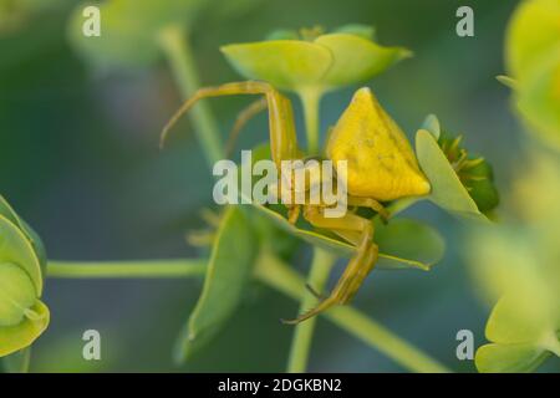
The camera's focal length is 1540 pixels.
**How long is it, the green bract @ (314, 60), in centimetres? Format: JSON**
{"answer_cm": 1.1}

